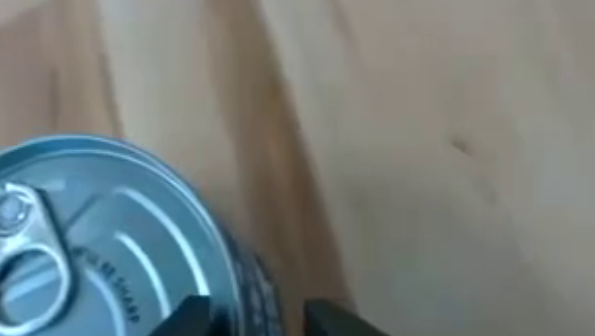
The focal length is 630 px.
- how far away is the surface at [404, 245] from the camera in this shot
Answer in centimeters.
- Around 11.6 cm.
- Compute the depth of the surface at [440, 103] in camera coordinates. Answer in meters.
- About 0.123 m from the camera.
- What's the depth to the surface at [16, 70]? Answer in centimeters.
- Close to 15.1 cm.
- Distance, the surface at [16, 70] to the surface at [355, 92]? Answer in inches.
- Roughly 3.3 in in a straight line.
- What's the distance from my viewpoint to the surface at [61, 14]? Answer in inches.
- Somewhere near 6.0 in.
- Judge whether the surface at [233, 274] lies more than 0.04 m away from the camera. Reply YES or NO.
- YES.
